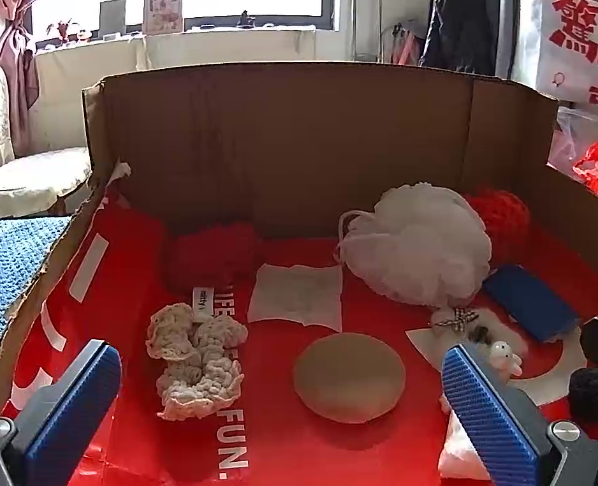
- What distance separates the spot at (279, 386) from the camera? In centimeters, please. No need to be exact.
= 19
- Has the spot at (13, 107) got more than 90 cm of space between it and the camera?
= yes
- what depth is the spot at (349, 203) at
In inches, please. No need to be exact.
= 12
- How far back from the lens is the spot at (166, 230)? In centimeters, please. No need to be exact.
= 28
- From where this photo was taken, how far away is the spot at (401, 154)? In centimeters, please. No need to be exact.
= 29
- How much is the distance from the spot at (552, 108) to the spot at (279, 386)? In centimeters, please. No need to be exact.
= 30
